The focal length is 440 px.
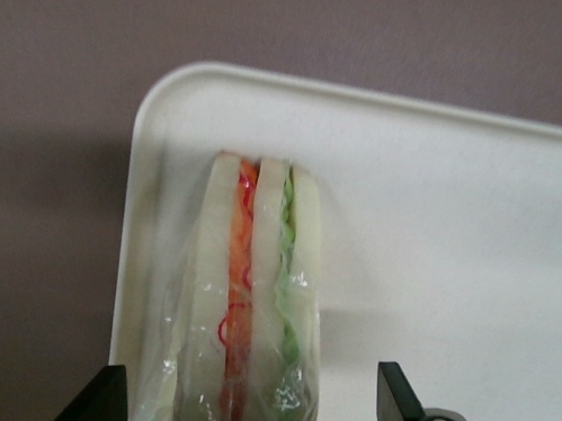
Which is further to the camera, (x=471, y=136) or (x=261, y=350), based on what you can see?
(x=471, y=136)

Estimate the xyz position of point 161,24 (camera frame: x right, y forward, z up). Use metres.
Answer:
(-0.053, 0.197, 0.084)

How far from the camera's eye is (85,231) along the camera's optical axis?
8.45 inches

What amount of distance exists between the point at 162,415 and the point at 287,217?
85 mm

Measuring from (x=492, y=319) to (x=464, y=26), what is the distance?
14.4cm

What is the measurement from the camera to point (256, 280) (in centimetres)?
15.9

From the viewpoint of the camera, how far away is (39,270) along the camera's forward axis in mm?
219

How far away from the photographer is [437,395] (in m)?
0.224

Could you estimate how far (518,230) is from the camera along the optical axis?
0.208 meters

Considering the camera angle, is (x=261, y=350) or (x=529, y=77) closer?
(x=261, y=350)

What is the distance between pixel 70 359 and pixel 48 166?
0.096m

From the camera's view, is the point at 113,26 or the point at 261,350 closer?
the point at 261,350

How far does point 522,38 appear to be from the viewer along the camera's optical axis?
19.3cm

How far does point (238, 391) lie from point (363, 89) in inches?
5.41

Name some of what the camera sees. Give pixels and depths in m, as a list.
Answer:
- wrapped triangular sandwich (255, 315): 0.153 m

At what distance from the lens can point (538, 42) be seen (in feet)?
0.633

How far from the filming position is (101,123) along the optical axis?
20.5cm

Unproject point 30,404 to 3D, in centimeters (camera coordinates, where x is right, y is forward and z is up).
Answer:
(-12.5, 23.1, -9.7)
